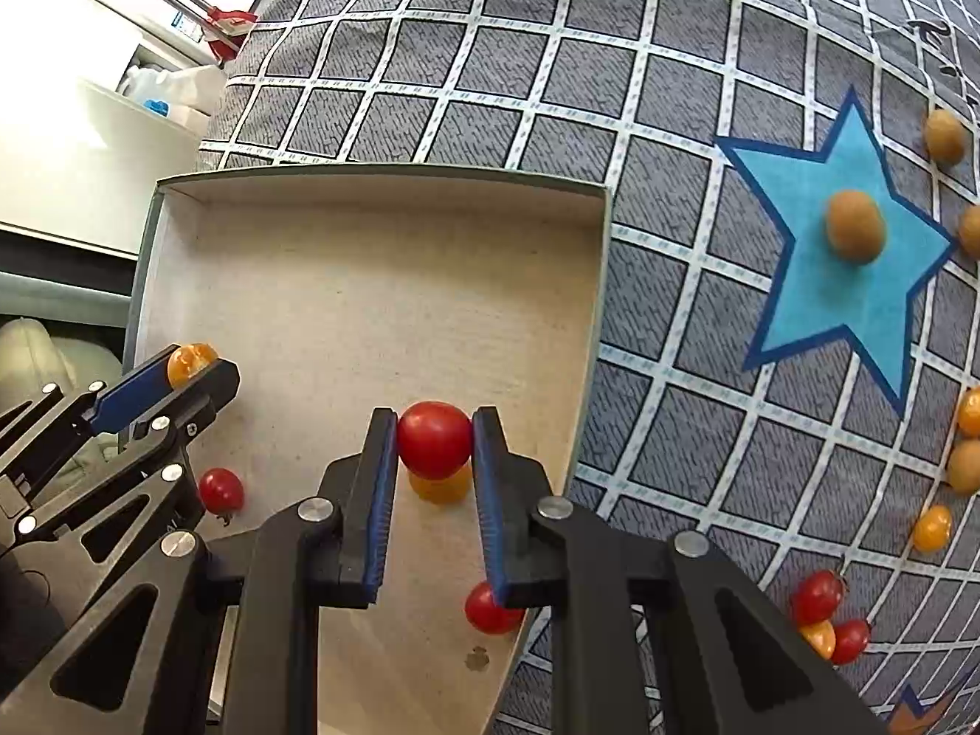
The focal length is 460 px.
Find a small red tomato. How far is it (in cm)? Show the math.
Pixel: (432, 429)
Endpoints: (434, 401), (434, 480)
Apparent size = 480 - 401 = 79 px
True size ≈ 2.0 cm
Distance from the camera = focal length · true size / apparent size = 460 · 2.0 / 79 = 11.6 cm
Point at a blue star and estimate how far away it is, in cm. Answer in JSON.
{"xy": [821, 299], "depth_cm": 12.3}
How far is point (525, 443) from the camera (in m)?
0.157
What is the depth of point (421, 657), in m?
0.158
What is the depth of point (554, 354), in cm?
15.7
